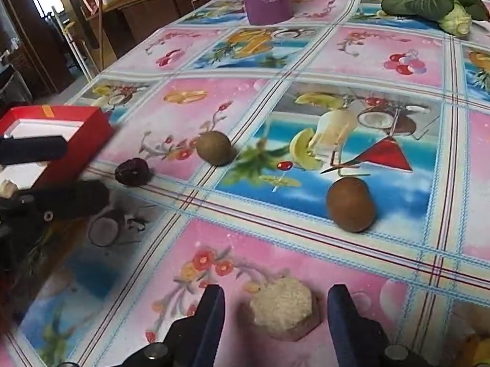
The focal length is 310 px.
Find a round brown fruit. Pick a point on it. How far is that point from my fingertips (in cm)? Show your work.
Where the fingertips would meet: at (276, 301), depth ≈ 12.9 cm
Round brown fruit: at (349, 201), depth ≈ 13.9 cm
Forward = object depth − fingertip depth = 13.9 − 12.9 = 1.0 cm
Right of the fingertips ≈ 3.3 cm
Down from the fingertips ≈ -4.3 cm
Distance = √(forward² + right² + down²) = √(1.0² + 3.3² + (-4.3)²) = 5.5 cm
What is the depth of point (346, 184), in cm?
14.3
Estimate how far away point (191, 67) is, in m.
0.317
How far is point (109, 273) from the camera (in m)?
0.164
